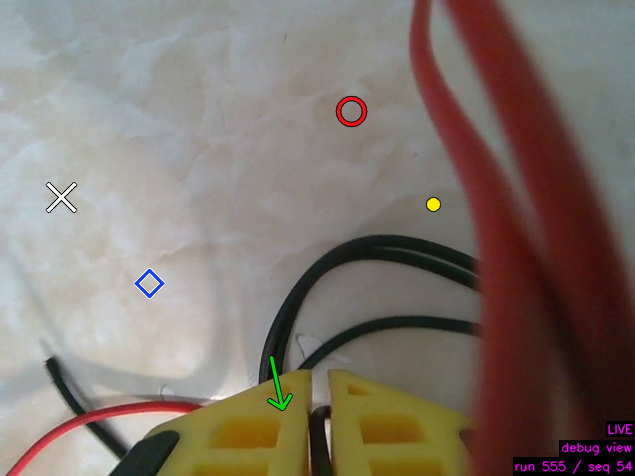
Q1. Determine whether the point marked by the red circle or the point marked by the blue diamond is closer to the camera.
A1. point marked by the red circle

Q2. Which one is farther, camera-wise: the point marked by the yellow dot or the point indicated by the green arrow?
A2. point marked by the yellow dot

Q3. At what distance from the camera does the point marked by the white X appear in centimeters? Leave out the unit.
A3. 13.3

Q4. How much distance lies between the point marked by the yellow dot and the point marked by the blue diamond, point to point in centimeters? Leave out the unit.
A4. 9.0

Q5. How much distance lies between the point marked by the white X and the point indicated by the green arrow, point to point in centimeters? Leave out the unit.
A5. 11.3

